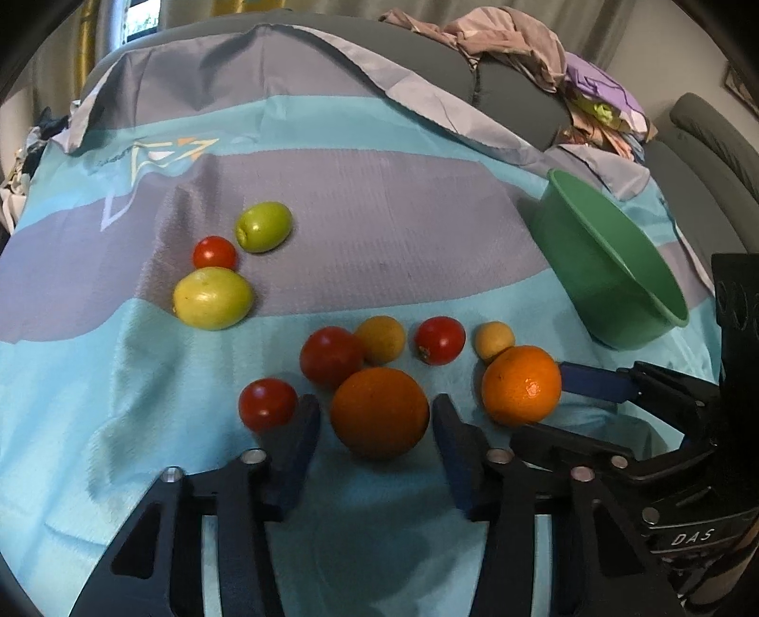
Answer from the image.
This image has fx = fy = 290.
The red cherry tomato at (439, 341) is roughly 2.9 cm across.
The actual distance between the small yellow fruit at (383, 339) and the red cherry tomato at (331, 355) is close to 3.0 cm.
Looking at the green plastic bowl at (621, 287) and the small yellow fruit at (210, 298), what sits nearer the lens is the small yellow fruit.
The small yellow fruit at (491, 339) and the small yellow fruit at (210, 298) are 15.6 cm apart.
